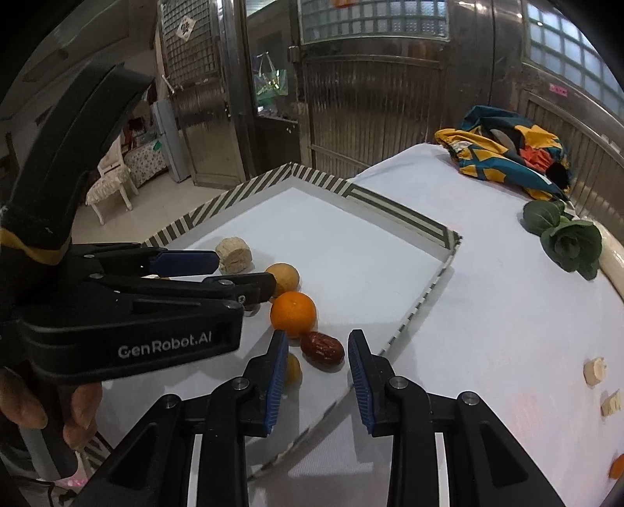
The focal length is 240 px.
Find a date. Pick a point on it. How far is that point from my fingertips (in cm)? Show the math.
Where the fingertips would meet: pixel (316, 343), depth ≈ 12.9 cm
Date: pixel (322, 350), depth ≈ 14.1 cm
Ahead = object depth - fingertip depth = 14.1 - 12.9 = 1.2 cm
Right of the fingertips ≈ 0.4 cm
Down from the fingertips ≈ 0.8 cm
Distance = √(ahead² + right² + down²) = √(1.2² + 0.4² + 0.8²) = 1.5 cm
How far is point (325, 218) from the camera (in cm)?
25.6
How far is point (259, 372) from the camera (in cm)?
8.5
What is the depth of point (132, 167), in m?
2.125
